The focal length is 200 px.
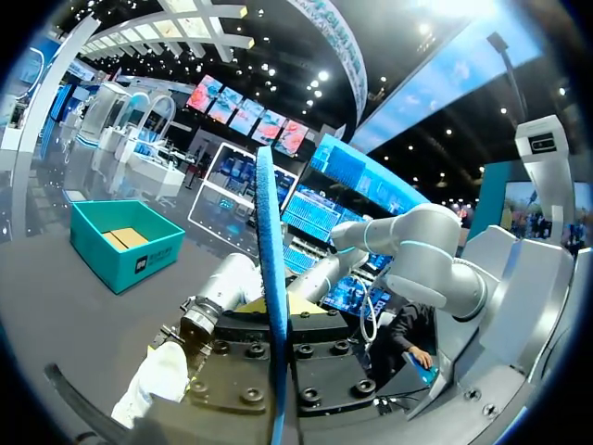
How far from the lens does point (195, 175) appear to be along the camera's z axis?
599.9 cm

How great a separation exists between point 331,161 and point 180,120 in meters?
6.582

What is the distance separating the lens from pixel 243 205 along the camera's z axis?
5894 mm

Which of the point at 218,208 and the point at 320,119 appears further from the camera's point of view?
the point at 320,119

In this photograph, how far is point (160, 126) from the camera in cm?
446.5

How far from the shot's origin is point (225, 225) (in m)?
4.811

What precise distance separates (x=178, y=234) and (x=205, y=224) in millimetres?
3867

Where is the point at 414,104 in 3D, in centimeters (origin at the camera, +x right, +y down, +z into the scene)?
(273.4, -257.5, 307.3)

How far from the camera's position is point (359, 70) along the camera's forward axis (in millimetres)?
3289

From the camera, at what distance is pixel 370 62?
3187 millimetres

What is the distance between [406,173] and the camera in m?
6.243

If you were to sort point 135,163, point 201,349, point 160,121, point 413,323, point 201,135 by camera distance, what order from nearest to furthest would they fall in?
point 201,349 → point 413,323 → point 135,163 → point 160,121 → point 201,135

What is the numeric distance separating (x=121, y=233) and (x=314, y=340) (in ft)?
2.883

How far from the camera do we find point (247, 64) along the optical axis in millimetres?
4803

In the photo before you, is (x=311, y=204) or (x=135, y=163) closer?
(x=311, y=204)

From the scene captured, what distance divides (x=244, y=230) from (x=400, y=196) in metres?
3.896

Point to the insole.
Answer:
(270,241)

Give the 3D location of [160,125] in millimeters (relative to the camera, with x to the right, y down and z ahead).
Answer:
(-3878, -2892, 4436)
